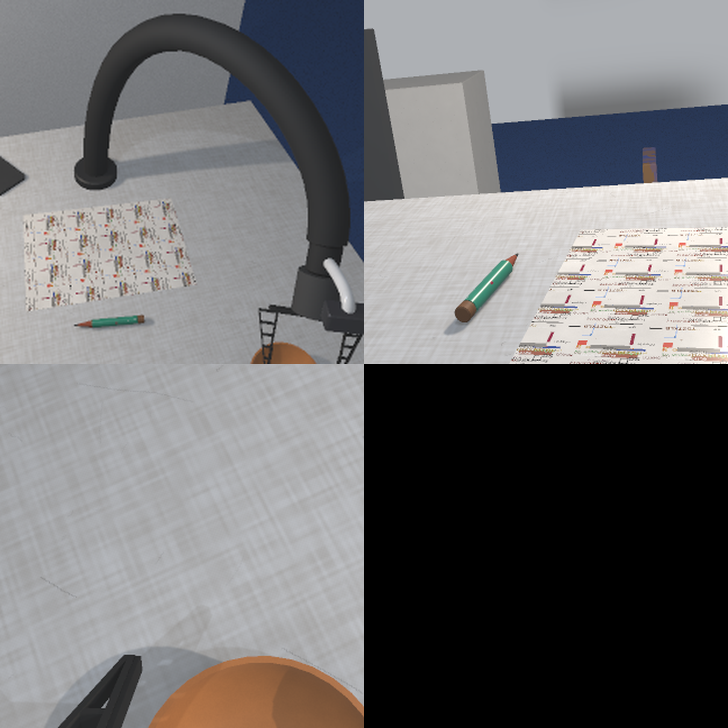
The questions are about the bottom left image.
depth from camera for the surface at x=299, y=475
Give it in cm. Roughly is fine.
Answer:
It's roughly 29 cm from the lens.
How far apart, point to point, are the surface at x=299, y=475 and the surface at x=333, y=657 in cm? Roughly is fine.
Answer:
approx 10 cm
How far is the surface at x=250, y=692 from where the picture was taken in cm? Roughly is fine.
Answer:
Its depth is about 26 cm.
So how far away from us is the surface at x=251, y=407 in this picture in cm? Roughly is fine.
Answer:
Approximately 31 cm.
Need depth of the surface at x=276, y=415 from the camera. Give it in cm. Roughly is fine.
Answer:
I'd estimate 31 cm.
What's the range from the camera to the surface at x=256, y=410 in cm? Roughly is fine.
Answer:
That's 31 cm.
